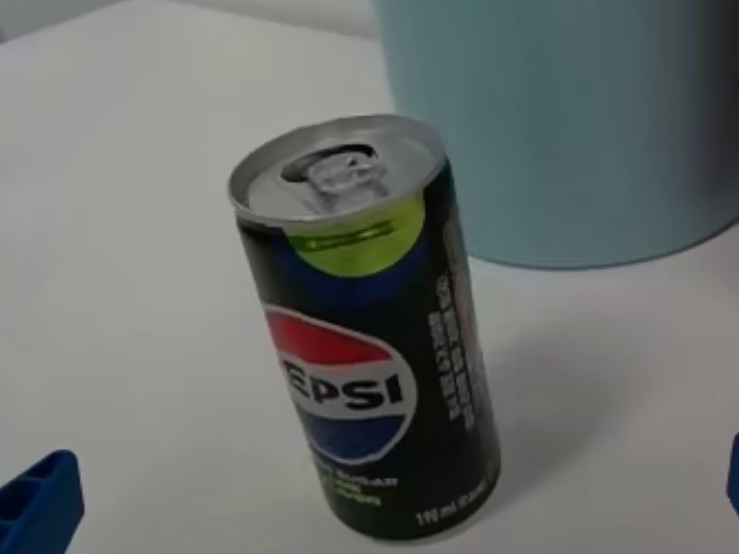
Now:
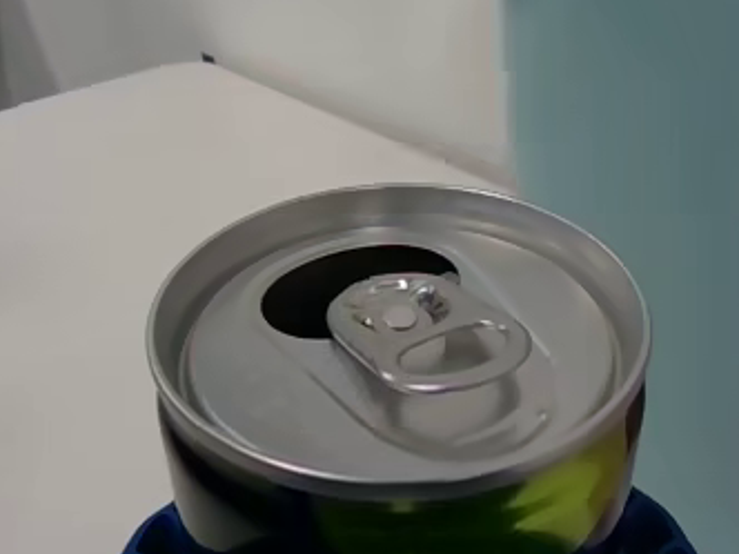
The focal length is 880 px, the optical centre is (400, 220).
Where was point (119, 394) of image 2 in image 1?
[80, 232]
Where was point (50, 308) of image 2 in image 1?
[17, 187]
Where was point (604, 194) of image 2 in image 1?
out of view
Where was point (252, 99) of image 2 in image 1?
[191, 18]
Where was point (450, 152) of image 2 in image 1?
[368, 31]
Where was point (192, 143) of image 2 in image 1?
[137, 57]
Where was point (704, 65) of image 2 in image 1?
out of view
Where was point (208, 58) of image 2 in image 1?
out of view
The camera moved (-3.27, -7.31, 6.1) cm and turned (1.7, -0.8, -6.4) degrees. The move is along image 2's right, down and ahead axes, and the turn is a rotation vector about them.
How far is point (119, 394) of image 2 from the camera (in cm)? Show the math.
Match in image 1: (80, 232)
Lens distortion: small
Without the rotation = (80, 232) rotated by (-1.7, 0.8, 6.4) degrees = (93, 223)
Disparity in y = 223 - 394 = -171 px
Pixels from centre = 223 - 220 = 3 px
Depth = (focal length * move down - pixels from centre * move ahead) / disparity = (880 * (-7.31) - 3 * 6.1) / (-171) = (-6432.8 - 18.3) / (-171) = -6451.1 / (-171) = 37.7 cm
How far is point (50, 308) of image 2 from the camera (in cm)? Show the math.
Match in image 1: (17, 187)
Lens distortion: small
Without the rotation = (17, 187) rotated by (-1.7, 0.8, 6.4) degrees = (37, 172)
Disparity in y = 172 - 308 = -136 px
Pixels from centre = 172 - 220 = -48 px
Depth = (focal length * move down - pixels from centre * move ahead) / disparity = (880 * (-7.31) - (-48) * 6.1) / (-136) = (-6432.8 - (-292.8)) / (-136) = -6140 / (-136) = 45.1 cm
